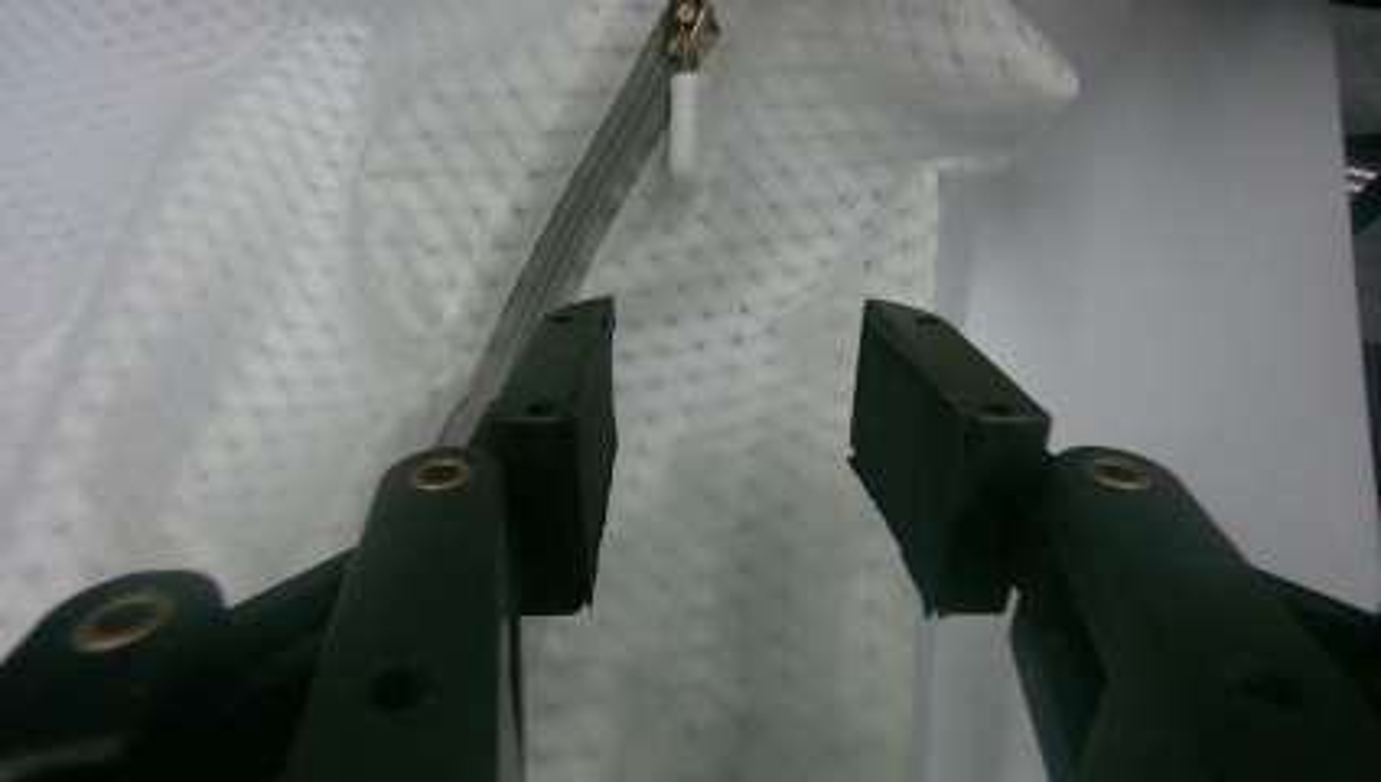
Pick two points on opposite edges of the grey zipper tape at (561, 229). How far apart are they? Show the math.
Real size ≈ 1.1 cm
Edges: (550, 212), (602, 241)
Apparent size = √((602 - 550)² + (241 - 212)²) = 60 px
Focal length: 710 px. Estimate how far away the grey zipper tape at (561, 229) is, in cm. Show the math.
Depth = focal length × real size / apparent size = 710 × 1.1 / 60 = 13.0 cm
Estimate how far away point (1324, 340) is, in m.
0.144
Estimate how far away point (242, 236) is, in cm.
14.3
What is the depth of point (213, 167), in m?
0.144
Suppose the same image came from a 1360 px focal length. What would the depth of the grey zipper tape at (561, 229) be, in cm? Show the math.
Depth = focal length × real size / apparent size = 1360 × 1.1 / 60 = 24.9 cm
